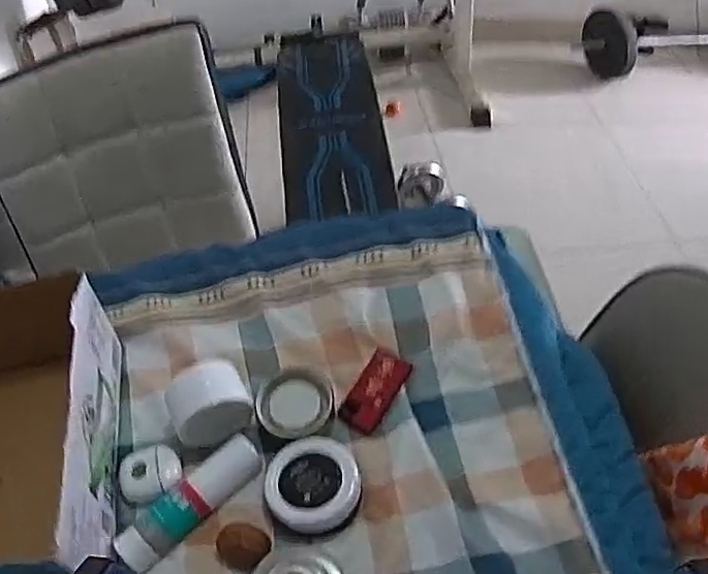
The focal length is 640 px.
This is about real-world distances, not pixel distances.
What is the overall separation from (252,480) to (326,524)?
77 mm

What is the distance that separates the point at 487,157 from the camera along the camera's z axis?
1806mm

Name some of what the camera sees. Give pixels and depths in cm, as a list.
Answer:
- red packet (376, 390): 49.8 cm
- brown nut (242, 544): 41.9 cm
- white jar (206, 403): 46.3 cm
- round tin lid (294, 403): 49.8 cm
- black-topped tin (312, 485): 44.2 cm
- small white container (149, 475): 46.4 cm

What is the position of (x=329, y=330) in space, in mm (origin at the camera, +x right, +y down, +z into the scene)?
(-21, 37, 546)

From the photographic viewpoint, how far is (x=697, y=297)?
1.446 feet

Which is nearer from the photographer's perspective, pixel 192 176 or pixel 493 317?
pixel 493 317

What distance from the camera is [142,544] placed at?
0.420m

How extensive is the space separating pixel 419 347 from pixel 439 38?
1.890 m

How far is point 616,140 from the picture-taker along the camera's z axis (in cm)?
183.9

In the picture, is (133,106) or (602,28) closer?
(133,106)

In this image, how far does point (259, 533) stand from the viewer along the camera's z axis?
42.7 cm

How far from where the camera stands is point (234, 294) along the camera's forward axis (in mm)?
581

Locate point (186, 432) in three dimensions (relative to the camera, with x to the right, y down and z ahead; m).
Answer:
(-0.128, 0.107, 0.465)

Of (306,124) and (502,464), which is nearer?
(502,464)

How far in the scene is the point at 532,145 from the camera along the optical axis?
183.7 cm

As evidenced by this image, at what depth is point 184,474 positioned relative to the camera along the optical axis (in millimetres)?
475

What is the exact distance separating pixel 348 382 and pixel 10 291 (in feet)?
0.989

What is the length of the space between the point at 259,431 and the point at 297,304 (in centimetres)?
12.3
